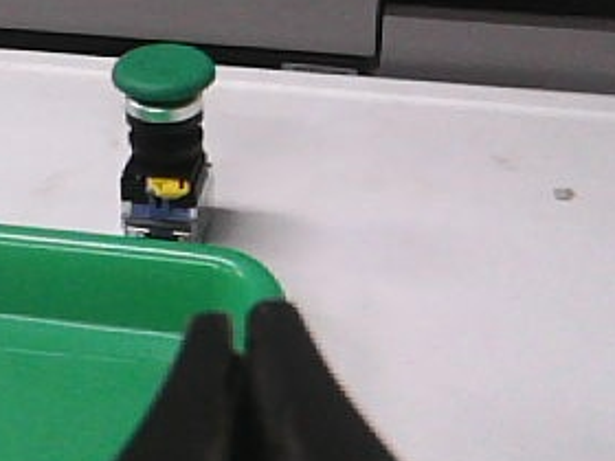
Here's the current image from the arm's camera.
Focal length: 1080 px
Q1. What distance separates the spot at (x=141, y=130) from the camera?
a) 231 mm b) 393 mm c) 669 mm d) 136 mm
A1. b

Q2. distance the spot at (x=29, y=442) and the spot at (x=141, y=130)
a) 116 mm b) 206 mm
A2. a

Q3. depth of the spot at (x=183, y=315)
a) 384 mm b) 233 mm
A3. a

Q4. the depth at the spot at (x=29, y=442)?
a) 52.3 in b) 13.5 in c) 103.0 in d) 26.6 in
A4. b

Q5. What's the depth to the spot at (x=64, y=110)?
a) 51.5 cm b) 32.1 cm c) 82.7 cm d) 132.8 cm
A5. a

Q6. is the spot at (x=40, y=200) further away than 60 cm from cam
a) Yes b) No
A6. b

